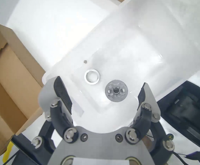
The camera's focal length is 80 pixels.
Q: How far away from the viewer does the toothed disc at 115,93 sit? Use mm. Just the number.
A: 208
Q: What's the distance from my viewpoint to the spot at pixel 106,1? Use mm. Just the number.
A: 225
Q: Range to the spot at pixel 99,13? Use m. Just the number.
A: 0.233
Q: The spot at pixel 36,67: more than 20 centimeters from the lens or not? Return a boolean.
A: True
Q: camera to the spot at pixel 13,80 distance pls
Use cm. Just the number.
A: 30.0
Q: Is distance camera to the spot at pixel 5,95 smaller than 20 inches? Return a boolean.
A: True
